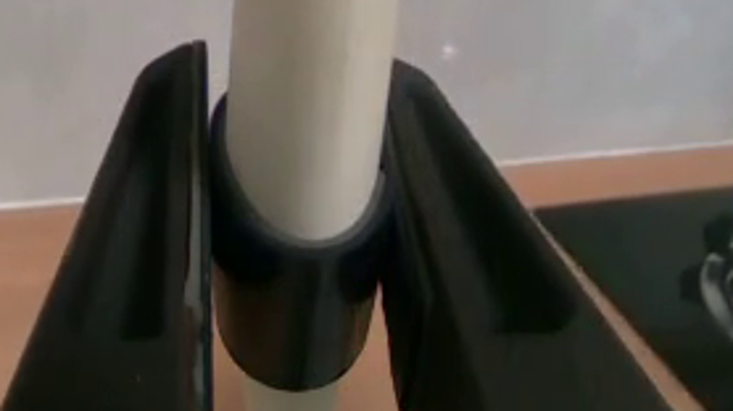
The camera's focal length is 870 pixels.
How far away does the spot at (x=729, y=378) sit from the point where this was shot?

0.71m

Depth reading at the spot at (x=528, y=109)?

0.89m

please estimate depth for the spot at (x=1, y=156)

0.70m

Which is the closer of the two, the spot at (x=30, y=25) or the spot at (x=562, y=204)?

The spot at (x=30, y=25)

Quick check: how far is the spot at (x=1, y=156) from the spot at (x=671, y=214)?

0.64m

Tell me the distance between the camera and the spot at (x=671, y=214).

0.89m

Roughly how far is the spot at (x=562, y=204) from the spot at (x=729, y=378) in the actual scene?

0.22m

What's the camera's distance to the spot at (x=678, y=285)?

0.79m

